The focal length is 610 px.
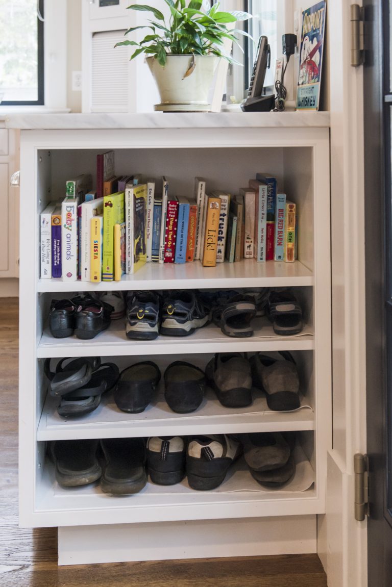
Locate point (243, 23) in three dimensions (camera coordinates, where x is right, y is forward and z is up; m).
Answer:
(0.17, 2.19, 0.97)

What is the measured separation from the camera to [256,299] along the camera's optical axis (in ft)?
5.06

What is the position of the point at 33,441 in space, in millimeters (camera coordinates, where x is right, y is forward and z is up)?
(-332, 1245, -304)

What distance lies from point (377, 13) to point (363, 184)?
279mm

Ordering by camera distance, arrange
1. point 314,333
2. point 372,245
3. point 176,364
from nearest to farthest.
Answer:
point 372,245 < point 314,333 < point 176,364

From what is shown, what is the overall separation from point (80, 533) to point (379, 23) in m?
1.14

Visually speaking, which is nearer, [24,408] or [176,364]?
[24,408]

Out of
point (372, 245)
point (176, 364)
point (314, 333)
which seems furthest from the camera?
point (176, 364)

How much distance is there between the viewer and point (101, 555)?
4.29 ft

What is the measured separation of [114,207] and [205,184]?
1.28 feet

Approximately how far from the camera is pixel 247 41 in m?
2.21

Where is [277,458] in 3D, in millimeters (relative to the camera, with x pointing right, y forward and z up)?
(172, 1278, -348)

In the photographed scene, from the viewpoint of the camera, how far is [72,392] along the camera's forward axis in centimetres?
132

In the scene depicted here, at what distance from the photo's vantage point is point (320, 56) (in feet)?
4.10

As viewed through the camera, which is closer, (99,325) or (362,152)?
(362,152)

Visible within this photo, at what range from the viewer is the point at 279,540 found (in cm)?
133

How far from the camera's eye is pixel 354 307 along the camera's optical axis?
1.11 m

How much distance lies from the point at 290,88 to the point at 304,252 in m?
0.45

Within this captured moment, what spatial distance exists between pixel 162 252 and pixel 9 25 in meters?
3.18

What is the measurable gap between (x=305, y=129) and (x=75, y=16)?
10.3 feet

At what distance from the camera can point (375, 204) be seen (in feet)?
3.42

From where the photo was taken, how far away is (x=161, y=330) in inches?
52.9
